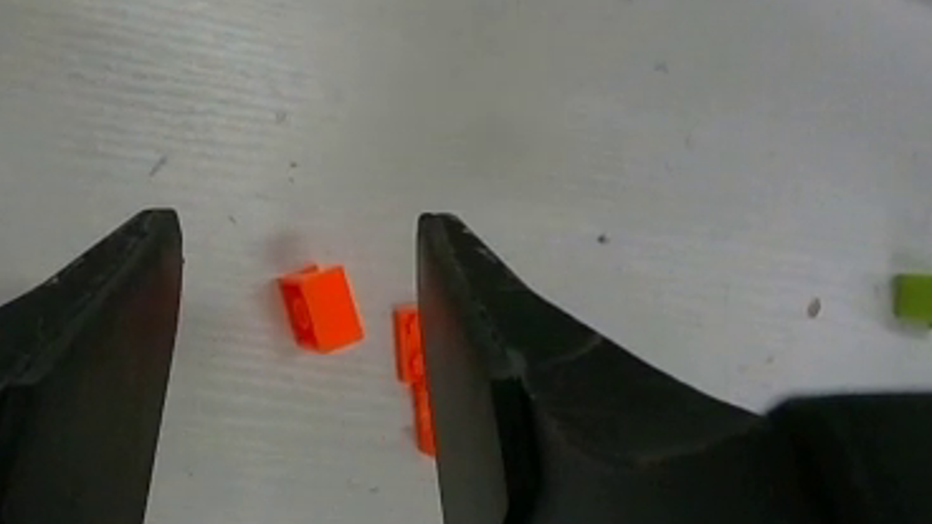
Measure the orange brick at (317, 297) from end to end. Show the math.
True size ≈ 1.8 cm
Edge pixels: (307, 266), (335, 350)
Size in the image = √((335 - 307)² + (350 - 266)²) = 89 px
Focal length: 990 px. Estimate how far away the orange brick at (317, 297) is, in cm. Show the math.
Distance from the camera = focal length · true size / size in the image = 990 · 1.8 / 89 = 20.0 cm
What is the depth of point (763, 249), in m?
0.262
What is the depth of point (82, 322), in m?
0.098
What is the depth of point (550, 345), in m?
0.092
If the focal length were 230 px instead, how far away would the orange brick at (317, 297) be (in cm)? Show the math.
Distance from the camera = focal length · true size / size in the image = 230 · 1.8 / 89 = 4.7 cm
